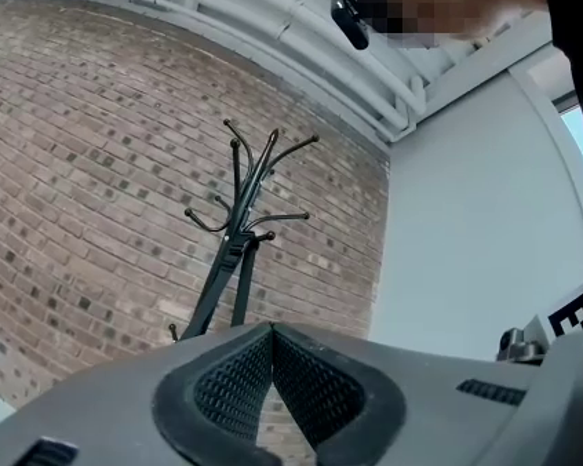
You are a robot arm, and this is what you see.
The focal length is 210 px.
Q: Distance of the surface at (86, 146) from the lens? Answer in meters.
A: Approx. 0.572 meters.
Q: Depth estimate for the coat rack @ (239, 232), please. Answer in meters.
A: Approx. 0.513 meters.
Q: Depth of the surface at (171, 235) from the viewer? Answer in meters.
A: Approx. 0.712 meters.
Q: Next: the surface at (268, 76) or the surface at (222, 71), which is closer to the camera?
A: The surface at (222, 71).
Q: How far off is the surface at (360, 53) from whoever took this picture? Answer in meters.
A: Approx. 0.885 meters.
